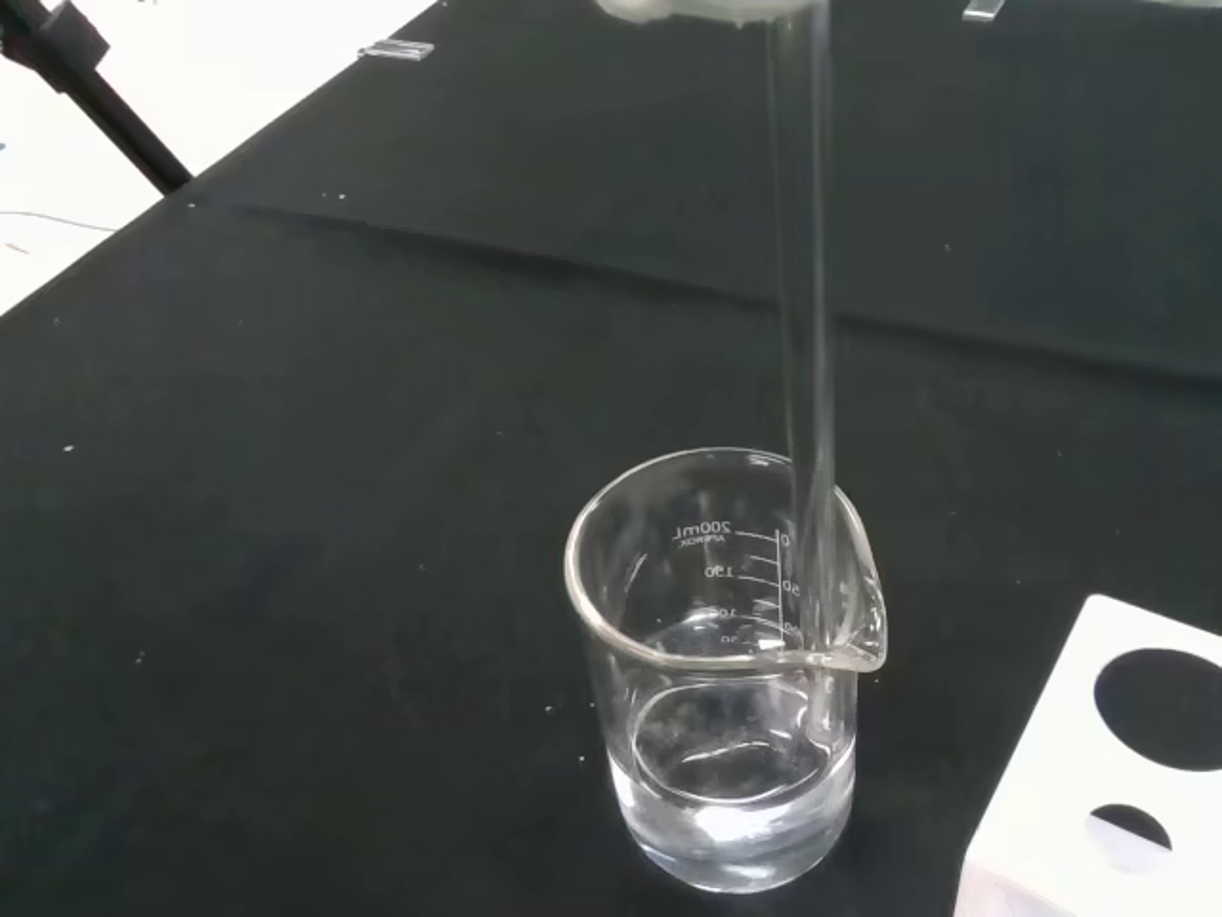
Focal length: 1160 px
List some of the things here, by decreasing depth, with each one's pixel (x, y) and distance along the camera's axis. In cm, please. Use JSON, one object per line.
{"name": "clear glass beaker", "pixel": [730, 742], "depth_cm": 28.0}
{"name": "white rack with holes", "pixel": [1079, 822], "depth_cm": 21.4}

